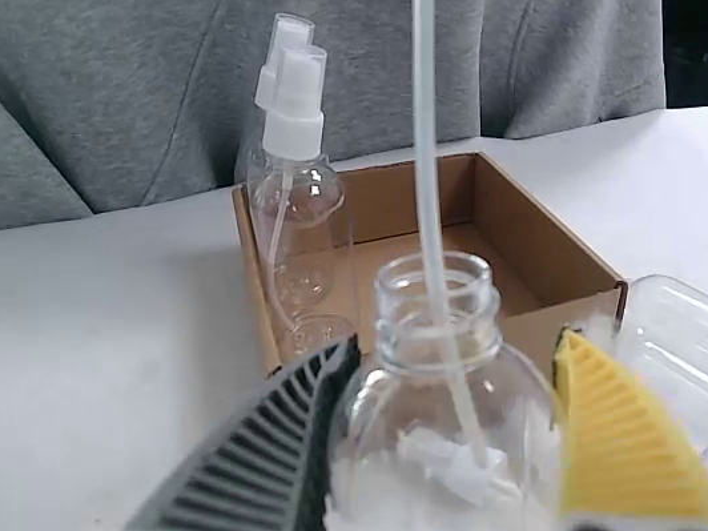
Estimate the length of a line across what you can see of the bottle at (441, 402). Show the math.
Real size ≈ 3.6 cm
Endpoints: (340, 402), (558, 402)
Size in the image = 558 - 340 = 218 px
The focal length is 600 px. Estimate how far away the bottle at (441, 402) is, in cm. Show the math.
Distance from the camera = focal length · real size / size in the image = 600 · 3.6 / 218 = 9.9 cm
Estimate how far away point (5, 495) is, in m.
0.230
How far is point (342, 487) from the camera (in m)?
0.093
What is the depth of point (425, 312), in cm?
9.2
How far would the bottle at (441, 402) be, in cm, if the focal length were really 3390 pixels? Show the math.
Distance from the camera = focal length · real size / size in the image = 3390 · 3.6 / 218 = 56.0 cm
